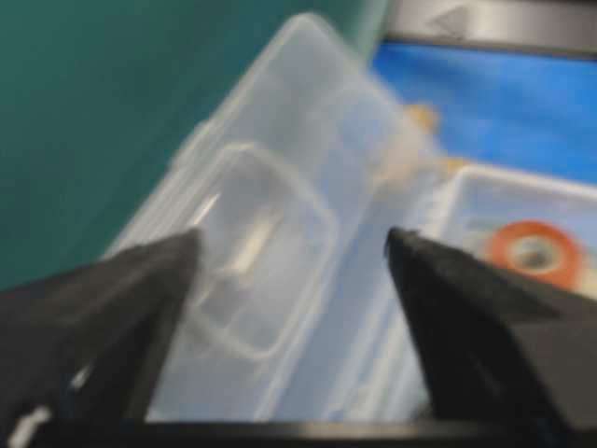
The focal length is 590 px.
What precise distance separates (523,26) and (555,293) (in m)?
0.655

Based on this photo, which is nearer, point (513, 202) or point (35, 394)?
point (35, 394)

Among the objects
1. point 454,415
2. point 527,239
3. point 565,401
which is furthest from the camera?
point 527,239

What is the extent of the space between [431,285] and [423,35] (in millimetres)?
633

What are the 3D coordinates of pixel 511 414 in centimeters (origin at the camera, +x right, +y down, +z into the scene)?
(3.4, 3.0, 9.0)

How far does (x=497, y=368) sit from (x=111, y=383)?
8.0 cm

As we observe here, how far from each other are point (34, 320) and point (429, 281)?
0.258ft

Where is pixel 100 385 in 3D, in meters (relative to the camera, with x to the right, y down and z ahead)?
(-0.041, 0.036, 0.128)

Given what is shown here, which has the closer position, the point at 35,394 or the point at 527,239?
the point at 35,394

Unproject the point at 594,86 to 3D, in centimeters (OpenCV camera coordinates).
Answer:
(31.3, -13.7, 60.2)

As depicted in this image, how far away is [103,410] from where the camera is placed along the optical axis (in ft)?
0.406

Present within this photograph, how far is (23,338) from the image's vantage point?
9.1cm

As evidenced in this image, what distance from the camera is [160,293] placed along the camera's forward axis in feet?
0.445

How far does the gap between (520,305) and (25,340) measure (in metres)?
0.080

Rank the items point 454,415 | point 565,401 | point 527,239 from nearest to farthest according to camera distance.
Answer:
point 565,401, point 454,415, point 527,239

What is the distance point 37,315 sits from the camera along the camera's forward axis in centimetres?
9.6

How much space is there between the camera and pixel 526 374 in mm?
87

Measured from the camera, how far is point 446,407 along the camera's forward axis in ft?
0.405

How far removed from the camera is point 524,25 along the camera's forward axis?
2.219 feet

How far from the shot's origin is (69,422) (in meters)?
0.093

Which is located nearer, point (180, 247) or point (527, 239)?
point (180, 247)

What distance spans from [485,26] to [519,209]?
296mm

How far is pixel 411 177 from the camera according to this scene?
1.757ft
